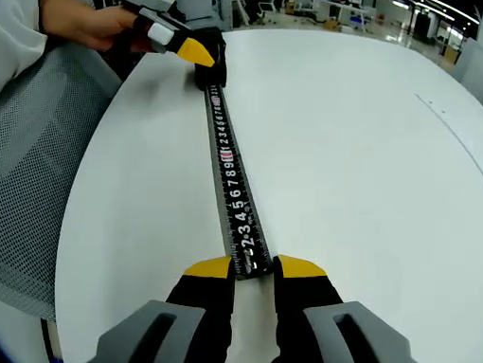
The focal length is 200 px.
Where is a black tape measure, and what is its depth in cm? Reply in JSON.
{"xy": [239, 216], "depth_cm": 14.0}
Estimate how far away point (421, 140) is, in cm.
19.5
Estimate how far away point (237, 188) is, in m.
0.157
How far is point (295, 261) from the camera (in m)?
0.094
